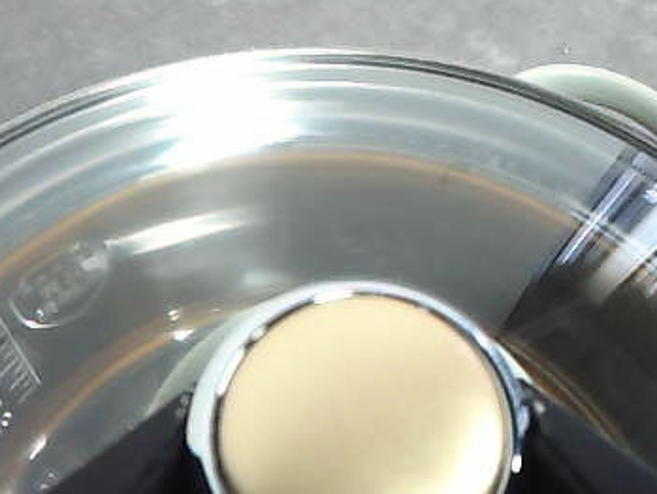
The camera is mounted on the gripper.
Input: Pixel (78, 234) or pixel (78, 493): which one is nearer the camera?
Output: pixel (78, 493)
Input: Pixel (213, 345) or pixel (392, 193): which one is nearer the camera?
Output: pixel (213, 345)
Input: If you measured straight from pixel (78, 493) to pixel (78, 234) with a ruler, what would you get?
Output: roughly 9.8 centimeters
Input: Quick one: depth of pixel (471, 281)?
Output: roughly 19.1 centimeters
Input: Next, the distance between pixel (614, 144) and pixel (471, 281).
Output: roughly 4.3 centimeters
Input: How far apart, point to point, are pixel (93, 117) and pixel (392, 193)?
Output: roughly 6.8 centimeters
